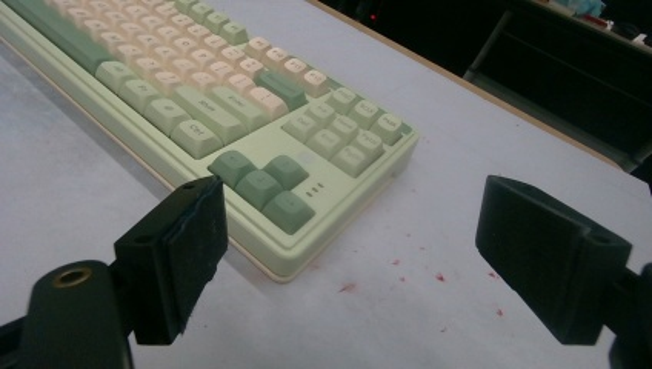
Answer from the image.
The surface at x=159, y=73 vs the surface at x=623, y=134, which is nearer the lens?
The surface at x=159, y=73.
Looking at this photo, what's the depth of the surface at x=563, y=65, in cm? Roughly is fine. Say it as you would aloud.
One hundred thirty-six centimetres.
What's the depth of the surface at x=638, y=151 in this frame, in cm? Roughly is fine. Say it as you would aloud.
One hundred thirty-six centimetres.
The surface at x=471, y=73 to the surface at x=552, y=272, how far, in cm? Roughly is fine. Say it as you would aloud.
One hundred seventy-one centimetres.
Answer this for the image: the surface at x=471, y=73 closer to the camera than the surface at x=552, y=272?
Nope.
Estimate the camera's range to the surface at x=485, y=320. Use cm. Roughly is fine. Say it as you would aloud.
Eighteen centimetres.
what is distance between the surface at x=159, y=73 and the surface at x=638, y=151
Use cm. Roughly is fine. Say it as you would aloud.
One hundred eighty-one centimetres.
